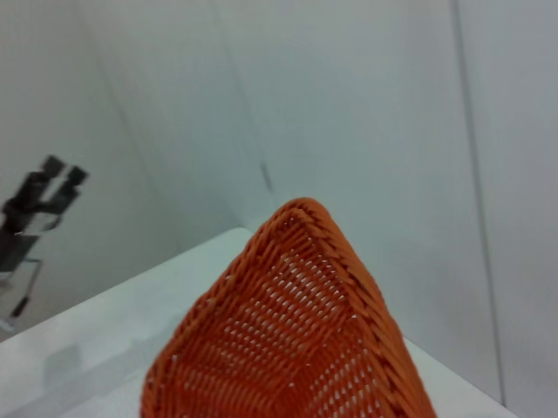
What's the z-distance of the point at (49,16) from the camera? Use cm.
103.0 centimetres
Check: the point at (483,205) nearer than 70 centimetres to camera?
Yes
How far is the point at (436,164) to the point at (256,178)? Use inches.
14.9 inches
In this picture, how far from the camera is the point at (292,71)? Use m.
0.527 metres
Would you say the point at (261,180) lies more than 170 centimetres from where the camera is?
No
